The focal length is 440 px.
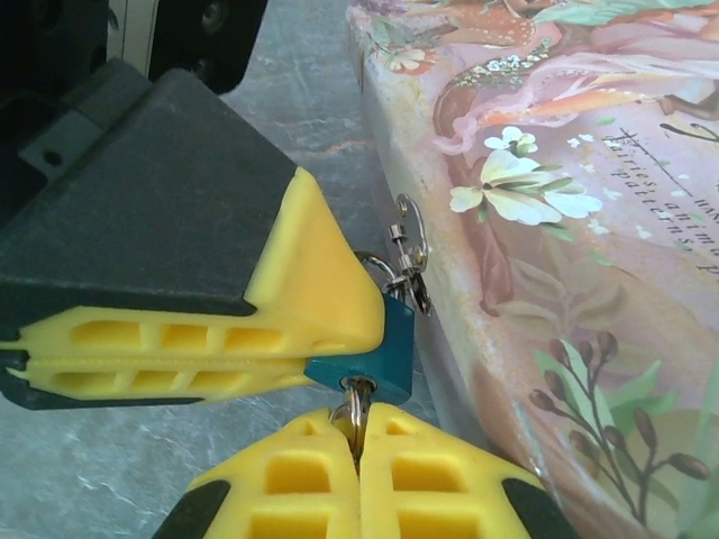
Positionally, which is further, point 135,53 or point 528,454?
point 135,53

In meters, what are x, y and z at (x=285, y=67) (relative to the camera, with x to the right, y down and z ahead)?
(-0.069, -0.175, 0.386)

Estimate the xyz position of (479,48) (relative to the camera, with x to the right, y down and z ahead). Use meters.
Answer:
(0.041, -0.077, 0.155)

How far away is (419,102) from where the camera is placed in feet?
0.450

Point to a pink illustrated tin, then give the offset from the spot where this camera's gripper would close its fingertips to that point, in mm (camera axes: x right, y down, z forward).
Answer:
(539,225), offset (39, -44, 6)

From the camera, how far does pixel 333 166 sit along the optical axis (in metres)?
0.288

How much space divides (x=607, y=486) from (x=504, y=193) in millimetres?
66

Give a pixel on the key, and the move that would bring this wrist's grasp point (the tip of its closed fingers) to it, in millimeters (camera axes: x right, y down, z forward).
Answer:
(356, 404), offset (-2, -6, -2)

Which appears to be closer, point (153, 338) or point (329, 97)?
point (153, 338)

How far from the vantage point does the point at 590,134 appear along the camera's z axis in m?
0.118

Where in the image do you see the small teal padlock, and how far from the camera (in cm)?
(382, 354), 9.8 cm

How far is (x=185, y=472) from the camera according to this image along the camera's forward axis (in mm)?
186

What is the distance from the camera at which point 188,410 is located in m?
0.204

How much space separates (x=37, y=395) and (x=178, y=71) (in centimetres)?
7.0

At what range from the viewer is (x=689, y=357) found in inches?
2.99

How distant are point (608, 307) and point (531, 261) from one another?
17 mm

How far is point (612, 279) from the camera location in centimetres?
8.8

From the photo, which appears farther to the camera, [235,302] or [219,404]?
[219,404]

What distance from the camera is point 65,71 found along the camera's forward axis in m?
0.083
